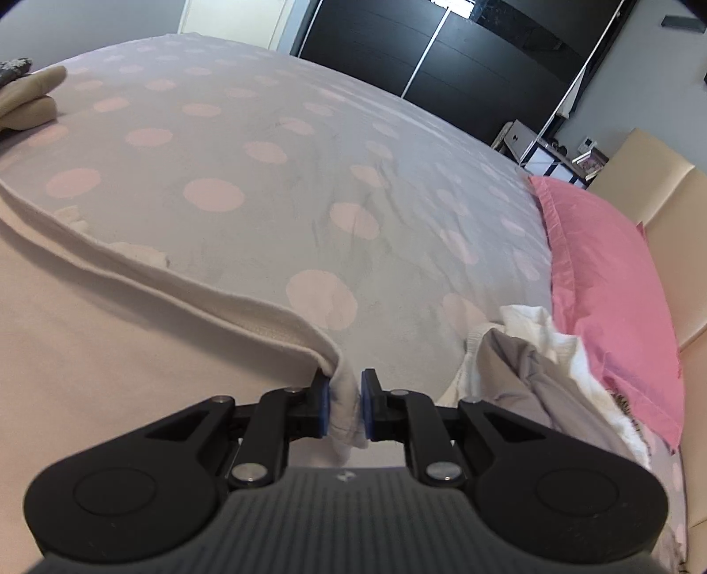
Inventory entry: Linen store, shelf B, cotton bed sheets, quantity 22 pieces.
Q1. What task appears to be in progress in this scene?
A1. The gripper is handling a piece of light-coloured fabric on a bed.

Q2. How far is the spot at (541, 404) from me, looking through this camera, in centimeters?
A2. 23.3 cm

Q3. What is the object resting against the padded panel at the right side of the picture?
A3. A pink pillow

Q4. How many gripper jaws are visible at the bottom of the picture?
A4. Two

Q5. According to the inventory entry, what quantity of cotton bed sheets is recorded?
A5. 22 pieces

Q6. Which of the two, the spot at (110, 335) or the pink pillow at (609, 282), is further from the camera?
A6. the pink pillow

